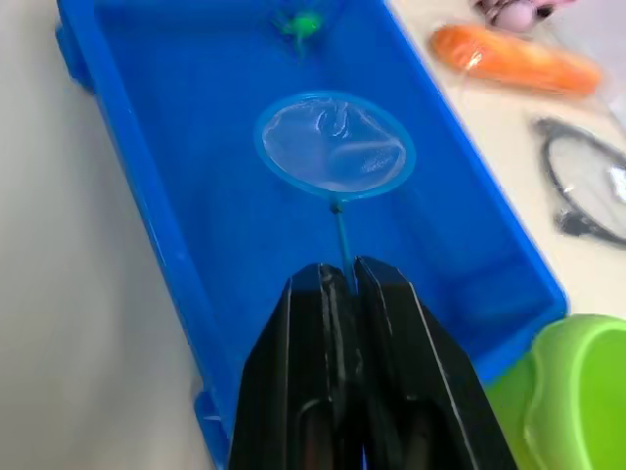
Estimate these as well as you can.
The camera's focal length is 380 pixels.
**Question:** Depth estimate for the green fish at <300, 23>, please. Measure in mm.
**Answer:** Close to 271 mm.

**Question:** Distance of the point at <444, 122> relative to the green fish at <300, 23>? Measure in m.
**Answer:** Straight line: 0.127 m.

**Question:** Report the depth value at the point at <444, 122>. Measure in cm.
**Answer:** Roughly 23.1 cm from the viewpoint.

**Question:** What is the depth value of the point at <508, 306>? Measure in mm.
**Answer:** 223 mm or so.

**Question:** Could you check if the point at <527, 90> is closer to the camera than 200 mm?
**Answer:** no

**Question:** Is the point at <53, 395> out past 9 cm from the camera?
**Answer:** yes

